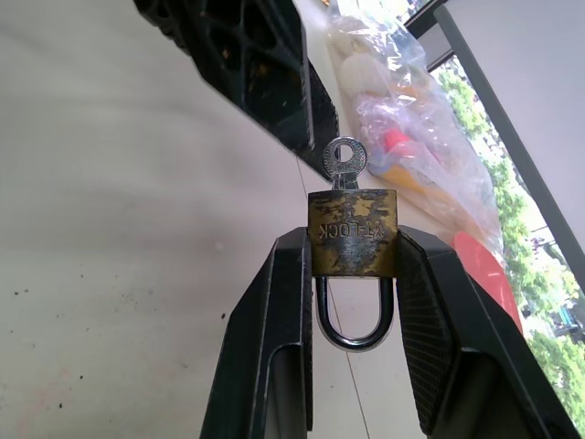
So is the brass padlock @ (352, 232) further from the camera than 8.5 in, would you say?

No.

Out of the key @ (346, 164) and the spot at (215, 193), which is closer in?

The key @ (346, 164).

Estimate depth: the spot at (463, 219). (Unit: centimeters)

46.0 cm.

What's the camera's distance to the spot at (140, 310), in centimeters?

16.6 cm.

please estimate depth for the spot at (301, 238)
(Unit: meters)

0.094 m.

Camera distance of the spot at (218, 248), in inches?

8.3 in.

